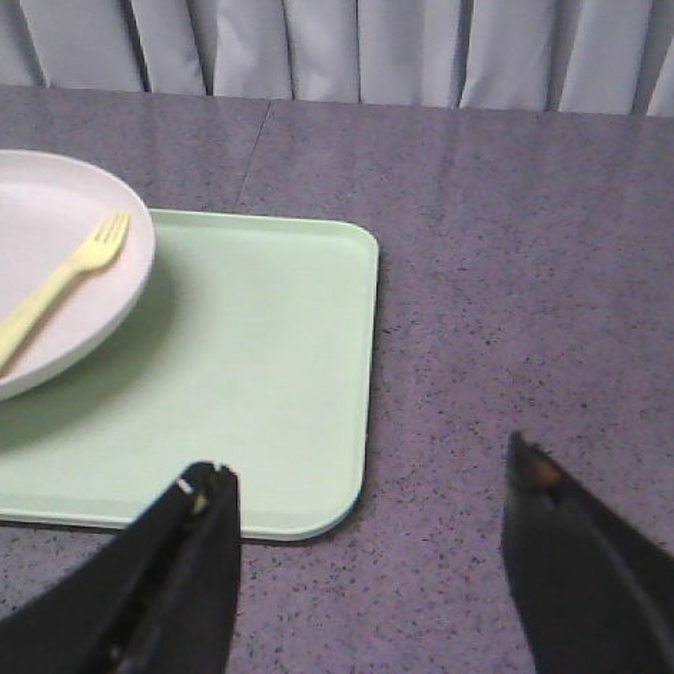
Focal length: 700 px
Determine the axial distance between the fingertips and the light green tray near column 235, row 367.
about 27.9 centimeters
How much do the fingers need to go left or right to get in line with the light green tray?
7.5 centimeters to the left
